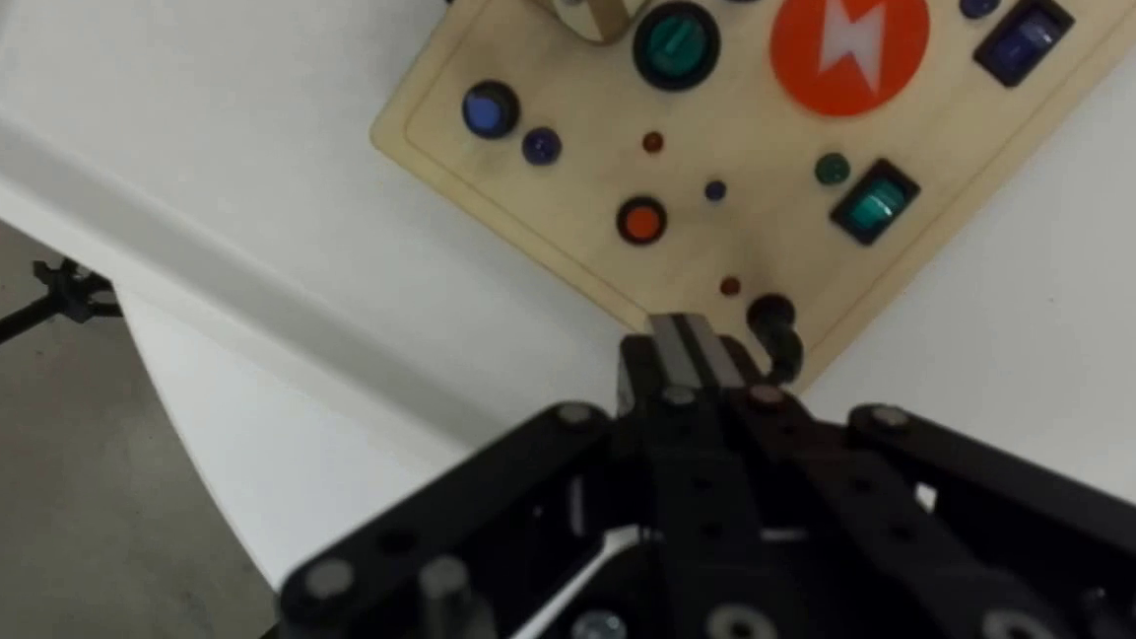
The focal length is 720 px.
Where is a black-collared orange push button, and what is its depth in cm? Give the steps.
Pixel: (642, 222)
Edges: (616, 220), (666, 220)
Apparent span = 666 - 616 = 50 px
Physical span ≈ 1.4 cm
Depth = focal length × physical span / apparent span = 720 × 1.4 / 50 = 20.2 cm
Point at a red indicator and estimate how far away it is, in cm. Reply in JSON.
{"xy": [731, 287], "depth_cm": 20.8}
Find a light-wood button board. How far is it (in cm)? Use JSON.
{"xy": [580, 201], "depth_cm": 20.3}
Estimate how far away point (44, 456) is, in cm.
116.4
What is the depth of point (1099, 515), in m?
0.099
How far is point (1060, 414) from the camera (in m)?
0.251
